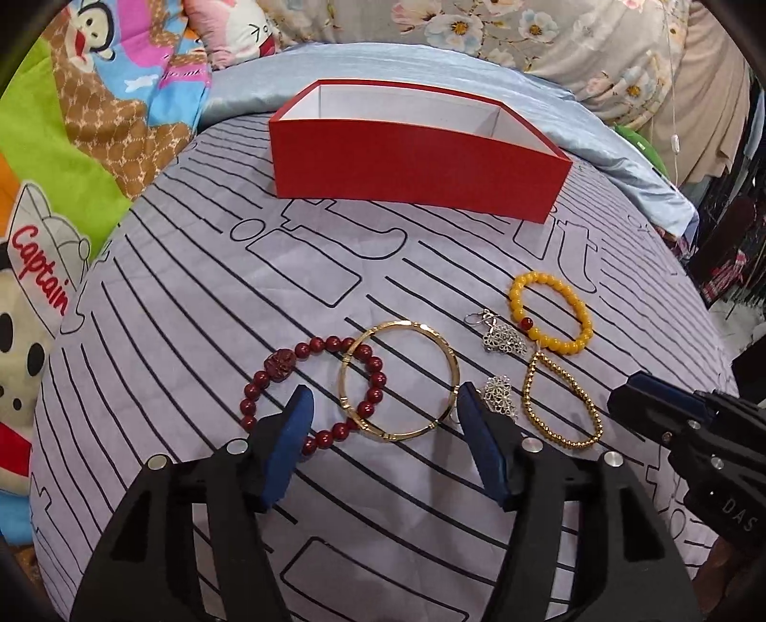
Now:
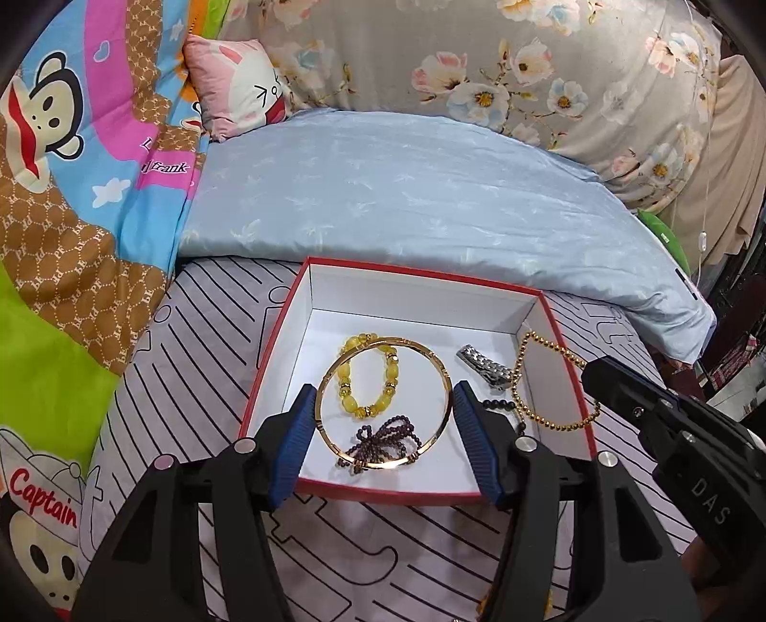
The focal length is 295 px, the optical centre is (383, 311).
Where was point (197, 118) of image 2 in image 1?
[202, 48]
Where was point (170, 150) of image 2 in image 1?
[183, 66]
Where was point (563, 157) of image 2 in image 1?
[538, 78]
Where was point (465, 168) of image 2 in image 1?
[442, 71]
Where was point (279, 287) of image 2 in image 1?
hidden
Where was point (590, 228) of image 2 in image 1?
[560, 115]
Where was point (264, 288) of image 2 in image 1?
hidden
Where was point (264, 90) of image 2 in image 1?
[256, 28]
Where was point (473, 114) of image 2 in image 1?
[449, 41]
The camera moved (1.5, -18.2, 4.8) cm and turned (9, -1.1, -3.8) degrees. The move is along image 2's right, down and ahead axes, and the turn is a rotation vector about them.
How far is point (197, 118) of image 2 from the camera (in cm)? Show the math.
Match in image 1: (202, 48)
Lens distortion: too large to triangulate
Estimated depth ≈ 45.8 cm
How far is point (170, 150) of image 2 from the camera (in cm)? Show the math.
Match in image 1: (183, 66)
Lens distortion: too large to triangulate
Estimated depth ≈ 37.4 cm
